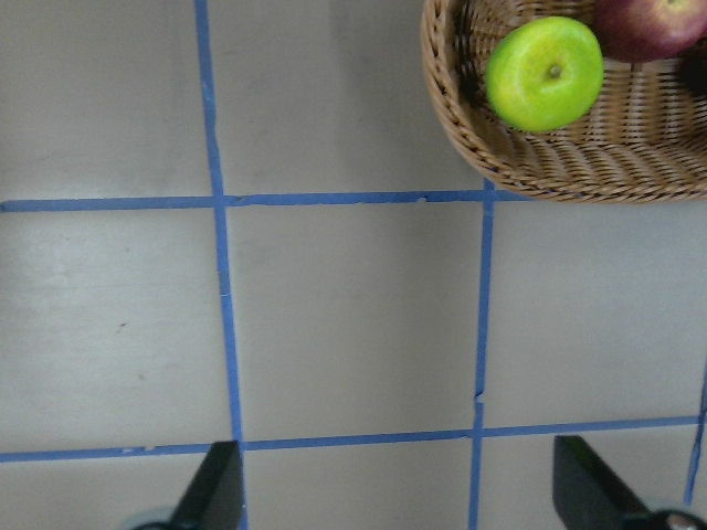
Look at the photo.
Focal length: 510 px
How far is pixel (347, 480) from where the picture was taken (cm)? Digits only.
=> 51.7
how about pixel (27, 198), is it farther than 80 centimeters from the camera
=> Nope
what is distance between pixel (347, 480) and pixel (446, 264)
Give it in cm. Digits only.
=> 24.1
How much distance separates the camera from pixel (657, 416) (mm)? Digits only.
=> 527
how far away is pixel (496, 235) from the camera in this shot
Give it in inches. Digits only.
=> 18.2
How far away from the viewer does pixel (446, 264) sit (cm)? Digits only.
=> 46.7
